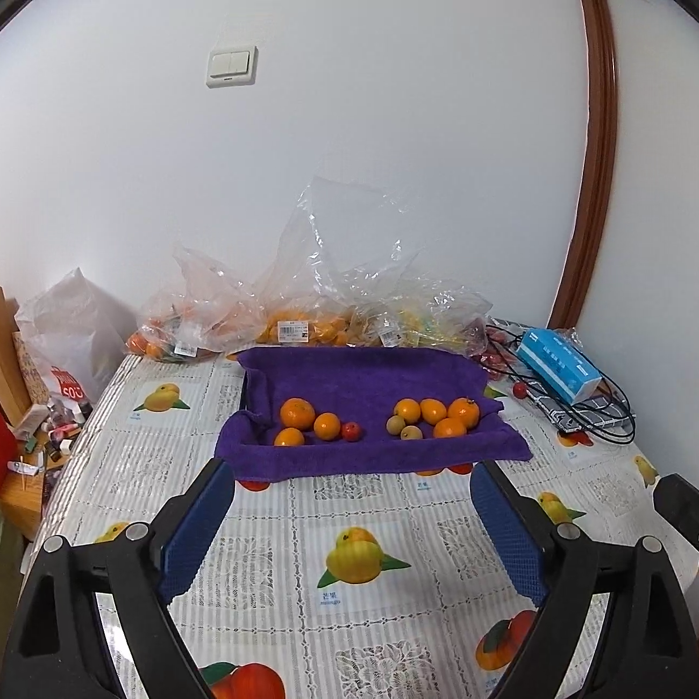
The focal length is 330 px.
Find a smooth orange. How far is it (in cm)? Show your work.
Pixel: (297, 413)
Edge pixels: (280, 410), (315, 417)
Span in the image = √((315 − 280)² + (417 − 410)²) = 36 px
Physical span ≈ 4.3 cm
Depth = focal length × physical span / span in the image = 330 × 4.3 / 36 = 39.4 cm
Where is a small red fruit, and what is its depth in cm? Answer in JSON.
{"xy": [350, 430], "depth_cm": 38.8}
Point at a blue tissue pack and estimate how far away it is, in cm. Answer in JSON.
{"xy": [544, 350], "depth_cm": 51.8}
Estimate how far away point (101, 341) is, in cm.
50.3
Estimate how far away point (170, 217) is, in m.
0.51
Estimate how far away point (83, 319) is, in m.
0.46
